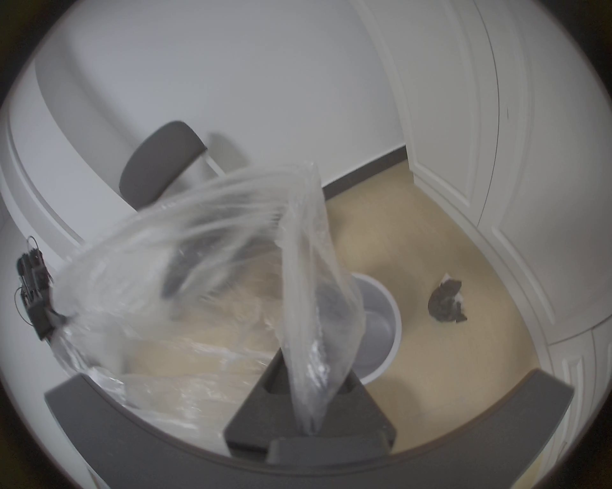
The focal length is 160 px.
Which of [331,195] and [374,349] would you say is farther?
[331,195]

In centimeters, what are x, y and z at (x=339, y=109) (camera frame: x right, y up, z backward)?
(14.7, 59.7, -59.2)

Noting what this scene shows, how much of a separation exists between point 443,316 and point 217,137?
100.2 cm

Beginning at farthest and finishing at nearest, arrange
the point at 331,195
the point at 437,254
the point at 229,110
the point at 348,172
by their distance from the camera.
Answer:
the point at 331,195 → the point at 348,172 → the point at 229,110 → the point at 437,254

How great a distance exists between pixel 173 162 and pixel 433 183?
99.2 centimetres

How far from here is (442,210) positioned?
0.537 metres

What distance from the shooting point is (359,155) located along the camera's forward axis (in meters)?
0.764

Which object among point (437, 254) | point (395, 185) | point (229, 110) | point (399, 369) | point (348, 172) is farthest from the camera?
point (348, 172)

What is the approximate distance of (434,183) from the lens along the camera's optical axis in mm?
489

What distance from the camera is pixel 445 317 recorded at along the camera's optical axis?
27.4 cm

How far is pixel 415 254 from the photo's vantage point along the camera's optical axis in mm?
518

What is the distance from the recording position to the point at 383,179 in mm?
804

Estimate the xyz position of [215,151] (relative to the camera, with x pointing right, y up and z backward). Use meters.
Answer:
(-0.422, 0.437, -0.649)

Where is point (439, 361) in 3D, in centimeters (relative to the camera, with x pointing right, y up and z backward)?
(36.2, -31.5, -30.8)

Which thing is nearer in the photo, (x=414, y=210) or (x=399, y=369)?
(x=399, y=369)

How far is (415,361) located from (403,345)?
0.189ft

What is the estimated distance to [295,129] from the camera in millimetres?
643

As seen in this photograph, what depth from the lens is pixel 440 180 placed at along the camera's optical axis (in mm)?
452

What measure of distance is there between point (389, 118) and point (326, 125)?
1.054ft

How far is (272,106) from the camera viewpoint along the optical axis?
554mm

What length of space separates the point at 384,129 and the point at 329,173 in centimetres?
36.4

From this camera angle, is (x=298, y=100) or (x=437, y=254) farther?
(x=298, y=100)

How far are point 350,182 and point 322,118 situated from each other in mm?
375
